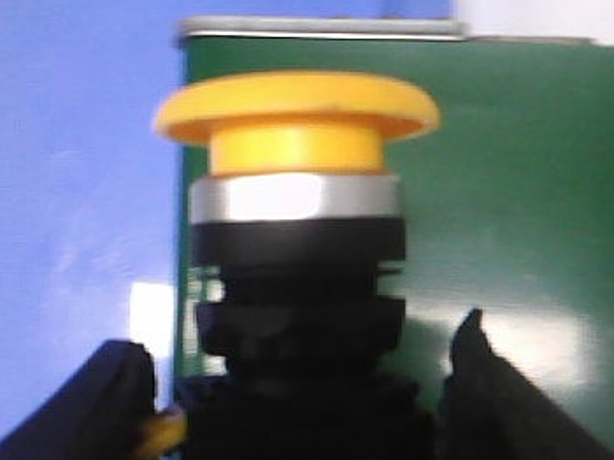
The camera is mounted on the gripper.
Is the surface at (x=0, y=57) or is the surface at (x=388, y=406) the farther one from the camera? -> The more distant is the surface at (x=0, y=57).
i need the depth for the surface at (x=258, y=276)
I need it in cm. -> Maybe 11.1 centimetres.
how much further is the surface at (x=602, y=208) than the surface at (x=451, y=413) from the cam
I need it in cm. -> The surface at (x=602, y=208) is 9.9 centimetres farther back.
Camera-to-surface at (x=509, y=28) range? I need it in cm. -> Estimated at 29.6 centimetres.
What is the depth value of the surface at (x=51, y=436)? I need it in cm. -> That's 9.1 centimetres.
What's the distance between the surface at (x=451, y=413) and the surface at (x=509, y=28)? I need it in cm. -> I get 20.9 centimetres.
